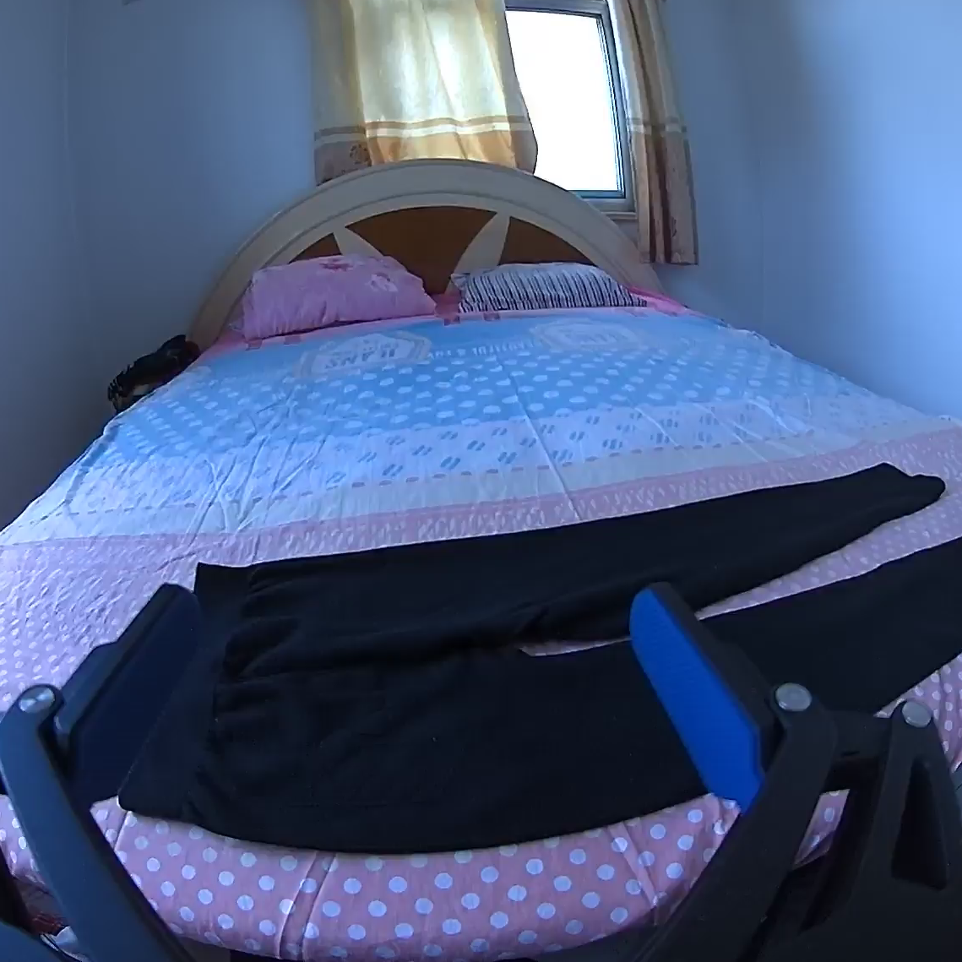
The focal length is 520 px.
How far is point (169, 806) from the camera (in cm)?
23.2
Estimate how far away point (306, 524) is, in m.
0.561
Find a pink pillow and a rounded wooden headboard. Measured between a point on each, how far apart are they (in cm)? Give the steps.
Pink pillow: at (317, 292), depth ≈ 150.6 cm
Rounded wooden headboard: at (438, 216), depth ≈ 181.1 cm
Gap in the image plane ≈ 55.2 cm
Depth gap = 181.1 - 150.6 = 30.5 cm
Straight-line distance = √(gap in the image plane² + depth gap²) = √(55.2² + 30.5²) = 63.1 cm
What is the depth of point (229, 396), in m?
1.029
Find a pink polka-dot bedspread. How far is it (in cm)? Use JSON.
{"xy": [45, 594], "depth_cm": 44.6}
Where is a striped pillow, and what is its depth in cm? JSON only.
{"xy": [509, 285], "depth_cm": 165.2}
